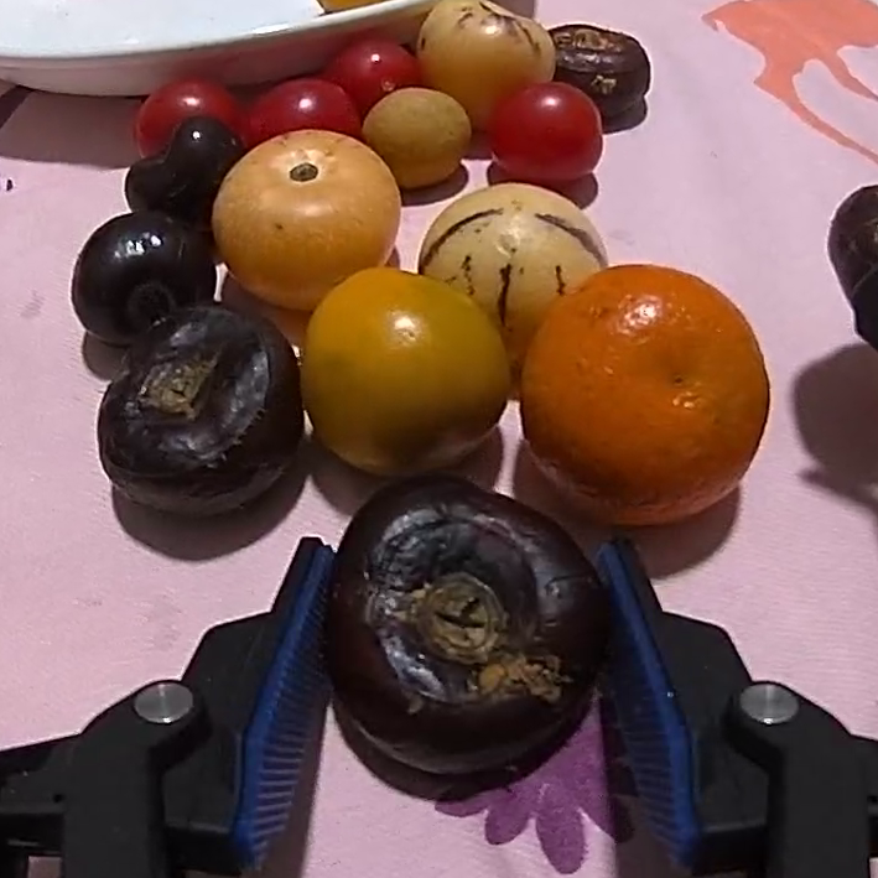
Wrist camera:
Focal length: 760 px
Query: Does the big orange @ (x=643, y=369) measure under 4 in across?
Options: No | Yes
Result: Yes
Query: Direction check: does moving the big orange @ (x=643, y=369) to the red fruit @ (x=305, y=102) mean going left or right in the image?
Options: right | left
Result: left
Query: Is the white plate @ (x=223, y=6) on the right-hand or left-hand side of the big orange @ (x=643, y=369) in this picture?
Options: right | left
Result: left
